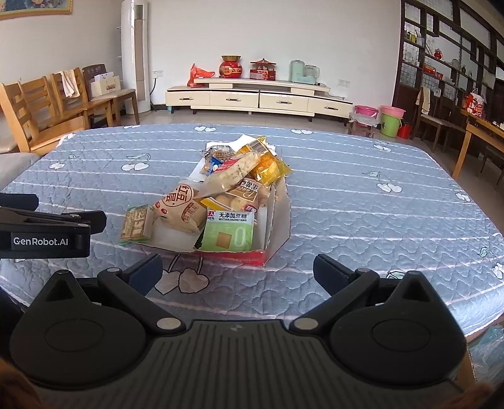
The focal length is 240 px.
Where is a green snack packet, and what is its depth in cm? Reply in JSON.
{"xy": [228, 230], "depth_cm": 17.5}
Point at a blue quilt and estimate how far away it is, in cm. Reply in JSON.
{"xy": [377, 205], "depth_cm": 28.0}
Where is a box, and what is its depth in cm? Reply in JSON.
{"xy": [105, 86], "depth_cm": 186.9}
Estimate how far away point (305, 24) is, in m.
2.112
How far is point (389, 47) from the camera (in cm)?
207.9
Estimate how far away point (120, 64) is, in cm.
230.9
